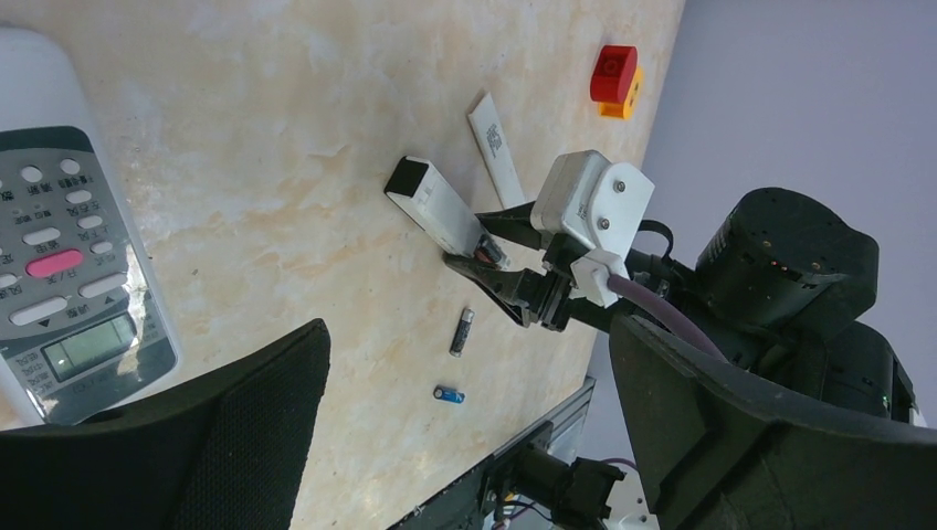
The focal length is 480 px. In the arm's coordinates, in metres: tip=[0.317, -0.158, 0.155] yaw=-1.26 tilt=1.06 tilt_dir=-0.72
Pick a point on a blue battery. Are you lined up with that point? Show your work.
Blue battery: pixel (446, 394)
Where the gripper would land if lowered vertically: (223, 240)
Error right in the image ≈ 0.166 m
Error up in the image ≈ -0.198 m
Image right, in the arm's axes = (cos(yaw), sin(yaw)) = (cos(-1.26), sin(-1.26)) = (0.306, -0.952)
Image up, in the arm's axes = (-sin(yaw), cos(yaw)) = (0.952, 0.306)
Move = error right * image right + error up * image up = 0.166 * (0.306, -0.952) + (-0.198) * (0.952, 0.306) = (-0.138, -0.219) m
New position = tip + move = (0.317, -0.158) + (-0.138, -0.219) = (0.179, -0.377) m
Length of the move = sqrt((-0.138)^2 + (-0.219)^2) = 0.259 m
Lined up (within 0.02 m)? 0.259 >= 0.02, so no
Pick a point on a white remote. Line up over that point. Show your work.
White remote: pixel (88, 342)
Where the gripper would land if lowered vertically: (223, 240)
Error right in the image ≈ -0.064 m
Error up in the image ≈ -0.016 m
Image right, in the arm's axes = (cos(yaw), sin(yaw)) = (cos(-1.26), sin(-1.26)) = (0.306, -0.952)
Image up, in the arm's axes = (-sin(yaw), cos(yaw)) = (0.952, 0.306)
Move = error right * image right + error up * image up = -0.064 * (0.306, -0.952) + (-0.016) * (0.952, 0.306) = (-0.035, 0.056) m
New position = tip + move = (0.317, -0.158) + (-0.035, 0.056) = (0.282, -0.102) m
Length of the move = sqrt((-0.035)^2 + 0.056^2) = 0.066 m
Already lined up (within 0.02 m)? 0.066 >= 0.02, so no
